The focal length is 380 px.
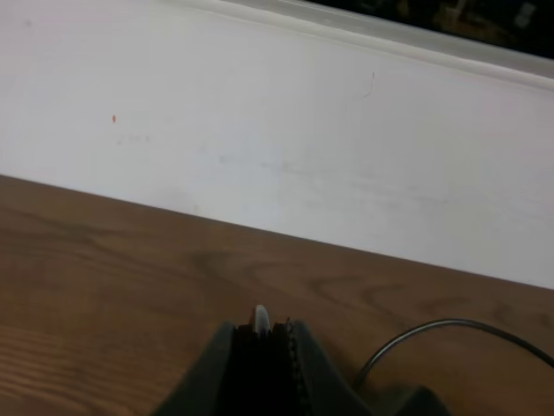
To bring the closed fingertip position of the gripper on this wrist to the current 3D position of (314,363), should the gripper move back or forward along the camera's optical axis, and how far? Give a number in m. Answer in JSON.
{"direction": "back", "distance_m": 0.024}

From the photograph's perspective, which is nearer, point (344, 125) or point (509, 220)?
point (344, 125)

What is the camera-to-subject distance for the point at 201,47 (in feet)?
1.644

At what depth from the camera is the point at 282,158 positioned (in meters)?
0.602

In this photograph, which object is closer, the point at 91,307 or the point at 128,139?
the point at 91,307

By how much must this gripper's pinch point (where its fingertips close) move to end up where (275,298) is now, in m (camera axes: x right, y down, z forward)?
(0.001, 0.109, 0.498)

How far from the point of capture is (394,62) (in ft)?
1.641

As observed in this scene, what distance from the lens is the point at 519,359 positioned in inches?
23.98

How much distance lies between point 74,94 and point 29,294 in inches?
11.78

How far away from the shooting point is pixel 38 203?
0.630 m

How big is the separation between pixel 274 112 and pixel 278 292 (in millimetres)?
280

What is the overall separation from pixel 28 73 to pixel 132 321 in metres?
0.396

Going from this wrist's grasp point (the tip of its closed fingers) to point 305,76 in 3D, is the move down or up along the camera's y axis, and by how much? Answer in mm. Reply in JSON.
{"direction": "up", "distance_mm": 214}

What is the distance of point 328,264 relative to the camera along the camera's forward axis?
67.4 centimetres

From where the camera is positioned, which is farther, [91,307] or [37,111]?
[37,111]

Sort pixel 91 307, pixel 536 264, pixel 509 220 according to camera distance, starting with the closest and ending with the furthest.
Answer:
pixel 91 307, pixel 509 220, pixel 536 264

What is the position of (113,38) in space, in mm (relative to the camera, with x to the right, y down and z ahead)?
(-223, -231, 500)

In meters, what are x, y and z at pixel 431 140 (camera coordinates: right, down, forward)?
(0.229, -0.100, 0.566)

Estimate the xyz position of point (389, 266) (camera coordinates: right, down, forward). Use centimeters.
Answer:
(20.8, 10.8, 70.2)

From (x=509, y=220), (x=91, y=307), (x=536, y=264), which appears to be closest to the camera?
(x=91, y=307)

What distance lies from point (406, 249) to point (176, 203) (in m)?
0.434

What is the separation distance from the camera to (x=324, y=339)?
0.560 m

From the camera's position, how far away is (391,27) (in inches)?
19.98

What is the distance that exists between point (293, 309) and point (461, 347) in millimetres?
274

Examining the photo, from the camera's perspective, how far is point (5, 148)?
0.623m

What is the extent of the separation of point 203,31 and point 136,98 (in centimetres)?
14.8

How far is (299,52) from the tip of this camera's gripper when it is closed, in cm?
47.0
